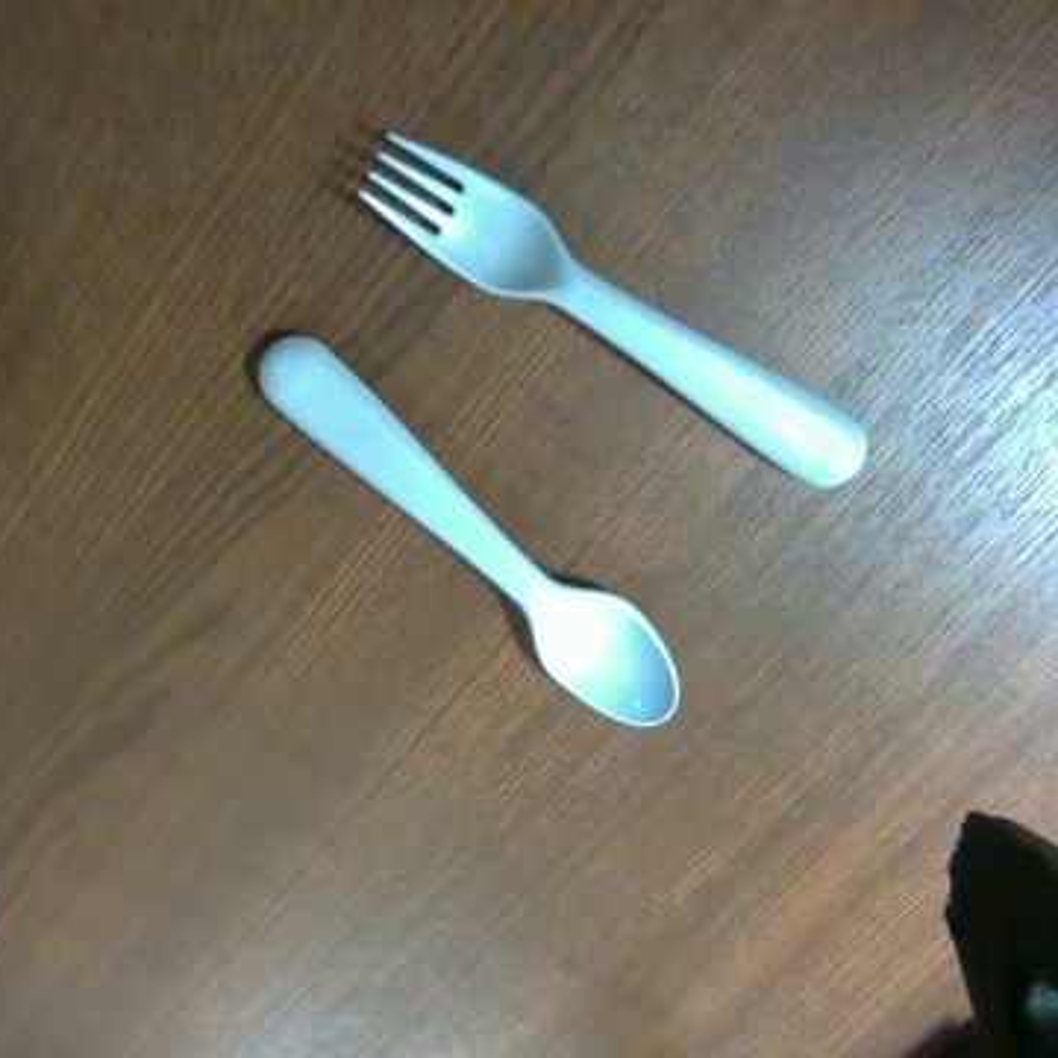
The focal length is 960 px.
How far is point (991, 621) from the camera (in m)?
0.300
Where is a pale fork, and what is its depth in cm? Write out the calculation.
Pixel: (483, 230)
Opposite edges: (373, 165), (862, 458)
Apparent span = √((862 − 373)² + (458 − 165)²) = 570 px
True span ≈ 15.9 cm
Depth = focal length × true span / apparent span = 960 × 15.9 / 570 = 26.8 cm
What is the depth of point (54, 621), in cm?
29.3
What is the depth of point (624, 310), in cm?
25.7
